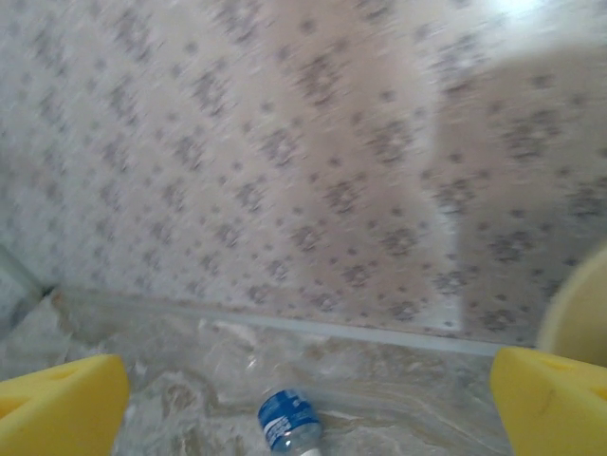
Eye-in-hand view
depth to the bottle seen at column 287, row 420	40.6 cm
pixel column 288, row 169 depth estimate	40.5 cm
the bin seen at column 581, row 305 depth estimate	20.1 cm
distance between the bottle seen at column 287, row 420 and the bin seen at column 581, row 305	31.6 cm
